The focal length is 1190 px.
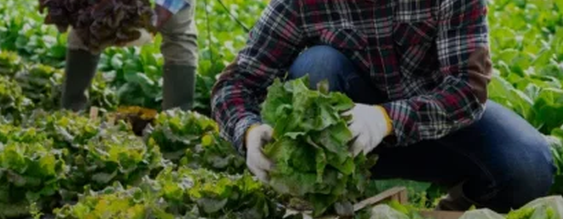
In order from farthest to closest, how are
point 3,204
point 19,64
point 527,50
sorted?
1. point 19,64
2. point 527,50
3. point 3,204

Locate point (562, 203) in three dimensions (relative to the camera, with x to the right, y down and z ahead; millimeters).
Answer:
(880, 295, 3819)

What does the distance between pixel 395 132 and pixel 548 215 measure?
0.63 m

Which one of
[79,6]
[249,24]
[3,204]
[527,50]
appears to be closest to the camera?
[3,204]

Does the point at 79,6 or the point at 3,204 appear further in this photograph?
the point at 79,6

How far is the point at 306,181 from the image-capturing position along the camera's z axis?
3792 mm

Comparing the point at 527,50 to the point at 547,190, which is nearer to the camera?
the point at 547,190

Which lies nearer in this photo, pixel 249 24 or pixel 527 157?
pixel 527 157

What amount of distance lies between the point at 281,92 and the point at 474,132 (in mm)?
856

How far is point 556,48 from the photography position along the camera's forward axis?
26.6 feet

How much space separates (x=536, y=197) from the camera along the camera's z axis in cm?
449

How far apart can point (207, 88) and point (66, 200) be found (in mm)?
2477

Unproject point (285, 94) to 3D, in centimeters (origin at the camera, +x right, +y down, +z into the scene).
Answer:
(1, -5, 387)

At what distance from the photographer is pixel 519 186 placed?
4.39 meters

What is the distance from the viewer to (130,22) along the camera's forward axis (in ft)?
21.3

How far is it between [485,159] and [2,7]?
11.1 metres

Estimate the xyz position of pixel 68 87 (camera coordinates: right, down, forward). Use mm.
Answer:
(-1306, -136, 7239)

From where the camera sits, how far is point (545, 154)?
14.7 ft

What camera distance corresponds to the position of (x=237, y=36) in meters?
9.99

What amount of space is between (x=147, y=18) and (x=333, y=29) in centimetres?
235

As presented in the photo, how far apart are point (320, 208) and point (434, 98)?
577 millimetres

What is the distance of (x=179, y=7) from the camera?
6.51 m

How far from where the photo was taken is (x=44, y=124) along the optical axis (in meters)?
6.25
